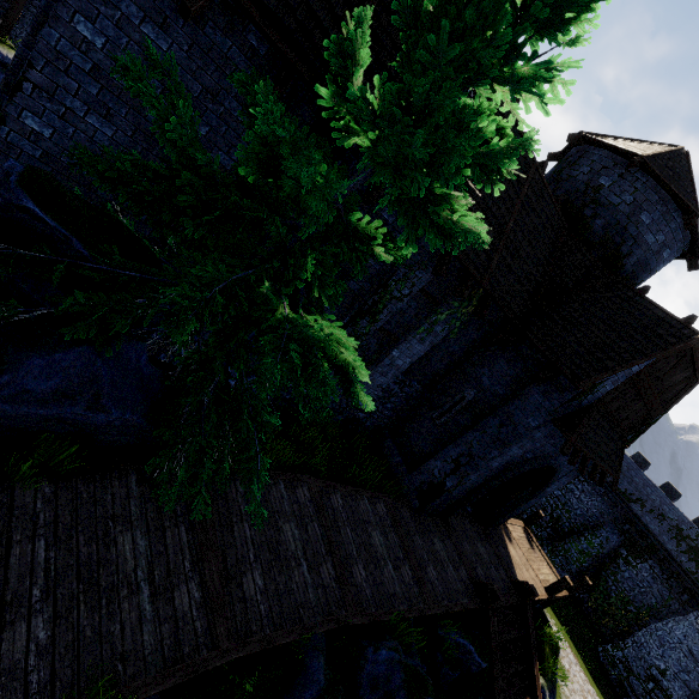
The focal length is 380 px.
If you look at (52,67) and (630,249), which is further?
(630,249)

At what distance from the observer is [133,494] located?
18.8 feet

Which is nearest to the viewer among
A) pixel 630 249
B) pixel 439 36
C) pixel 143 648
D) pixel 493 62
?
pixel 439 36

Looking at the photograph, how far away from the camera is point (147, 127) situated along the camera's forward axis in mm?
5838

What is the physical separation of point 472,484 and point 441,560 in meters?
2.34

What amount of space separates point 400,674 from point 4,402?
7.41m

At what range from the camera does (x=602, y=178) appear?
12300mm

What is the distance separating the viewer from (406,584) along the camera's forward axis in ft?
29.7

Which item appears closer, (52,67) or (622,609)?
(52,67)

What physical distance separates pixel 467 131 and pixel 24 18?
92.7 ft

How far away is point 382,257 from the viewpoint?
17.8 feet

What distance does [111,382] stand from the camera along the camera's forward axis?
4.30m

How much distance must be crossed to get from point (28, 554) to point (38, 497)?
2.29 ft

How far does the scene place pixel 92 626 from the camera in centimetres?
439

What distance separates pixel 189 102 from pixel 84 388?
331 cm

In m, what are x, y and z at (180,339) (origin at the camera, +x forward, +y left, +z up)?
(2.93, 1.29, 0.08)

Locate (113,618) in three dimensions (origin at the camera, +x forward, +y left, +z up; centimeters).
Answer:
(458, 278, -316)

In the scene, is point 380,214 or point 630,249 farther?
point 630,249

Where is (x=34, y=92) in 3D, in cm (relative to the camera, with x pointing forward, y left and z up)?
(518, 434, 353)

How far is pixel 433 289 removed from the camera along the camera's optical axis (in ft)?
33.0

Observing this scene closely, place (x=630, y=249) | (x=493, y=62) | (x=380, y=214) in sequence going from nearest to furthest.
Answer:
(x=493, y=62), (x=380, y=214), (x=630, y=249)

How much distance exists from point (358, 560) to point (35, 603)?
19.1ft

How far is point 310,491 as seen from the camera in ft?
28.8
